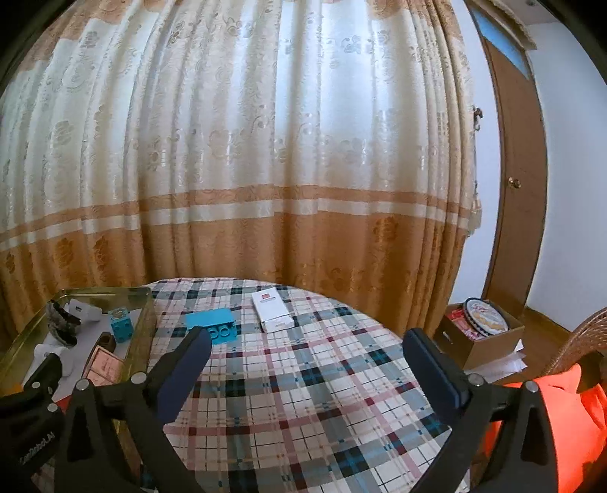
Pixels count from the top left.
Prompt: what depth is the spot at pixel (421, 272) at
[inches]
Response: The spot at pixel (421, 272) sits about 24 inches away.

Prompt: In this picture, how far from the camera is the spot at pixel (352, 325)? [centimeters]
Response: I'd say 31 centimeters.

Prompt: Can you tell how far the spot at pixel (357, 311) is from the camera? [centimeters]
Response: About 35 centimeters from the camera.

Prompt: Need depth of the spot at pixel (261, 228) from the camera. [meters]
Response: Close to 0.46 meters.

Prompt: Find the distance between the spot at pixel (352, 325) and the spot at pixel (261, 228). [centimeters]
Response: They're about 26 centimeters apart.

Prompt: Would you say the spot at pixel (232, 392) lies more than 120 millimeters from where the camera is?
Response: Yes.

